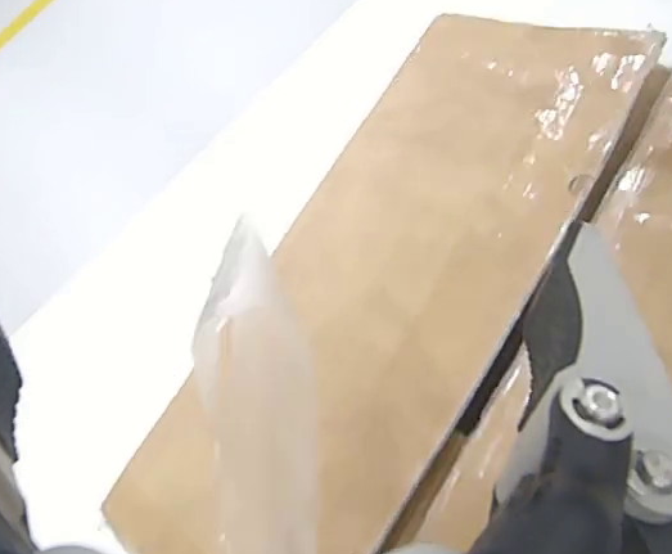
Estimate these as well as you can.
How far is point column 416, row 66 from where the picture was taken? roughly 32.5 centimeters
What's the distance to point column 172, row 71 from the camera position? roughly 154.9 centimeters
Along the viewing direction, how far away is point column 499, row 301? roughly 26.1 centimeters
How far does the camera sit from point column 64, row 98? roughly 164.7 centimeters
